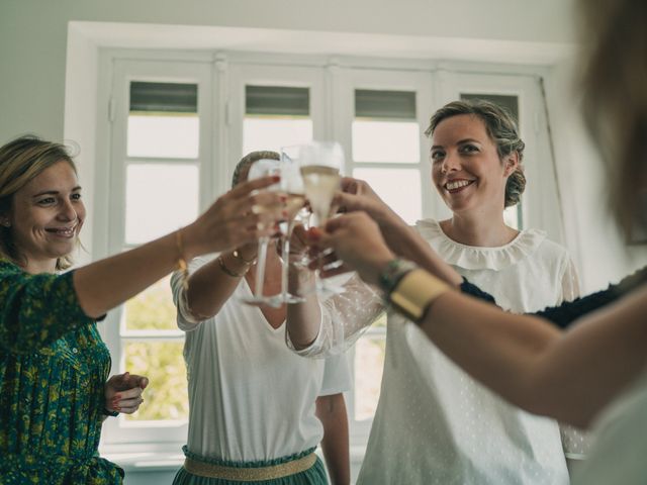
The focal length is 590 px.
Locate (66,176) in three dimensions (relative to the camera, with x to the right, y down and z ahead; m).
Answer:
(-0.68, -0.18, 1.56)

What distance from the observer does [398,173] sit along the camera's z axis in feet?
9.07

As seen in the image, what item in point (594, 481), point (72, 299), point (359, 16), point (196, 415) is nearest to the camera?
point (594, 481)

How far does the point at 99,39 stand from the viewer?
2.57 meters

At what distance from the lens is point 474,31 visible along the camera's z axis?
2.62 meters

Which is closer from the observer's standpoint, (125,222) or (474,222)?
(474,222)

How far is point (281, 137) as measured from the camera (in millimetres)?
2701

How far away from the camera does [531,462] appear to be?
1.35 m

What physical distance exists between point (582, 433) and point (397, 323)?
527 millimetres

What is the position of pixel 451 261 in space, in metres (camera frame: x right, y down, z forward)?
(0.34, 0.05, 1.57)

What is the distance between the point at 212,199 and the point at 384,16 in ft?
3.61

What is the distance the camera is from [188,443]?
1665 mm

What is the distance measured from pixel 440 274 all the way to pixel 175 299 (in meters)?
0.68

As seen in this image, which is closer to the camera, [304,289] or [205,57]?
[304,289]

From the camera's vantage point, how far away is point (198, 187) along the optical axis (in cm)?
263

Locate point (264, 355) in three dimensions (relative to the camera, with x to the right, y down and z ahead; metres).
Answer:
(-0.17, 0.32, 1.66)

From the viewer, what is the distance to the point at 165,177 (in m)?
2.63

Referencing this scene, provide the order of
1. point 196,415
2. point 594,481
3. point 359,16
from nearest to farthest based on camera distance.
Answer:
point 594,481
point 196,415
point 359,16

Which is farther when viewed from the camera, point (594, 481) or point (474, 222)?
point (474, 222)

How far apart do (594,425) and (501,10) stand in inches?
95.6

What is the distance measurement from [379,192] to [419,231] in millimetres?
1116

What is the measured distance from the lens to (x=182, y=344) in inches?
101

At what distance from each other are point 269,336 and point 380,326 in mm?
1105
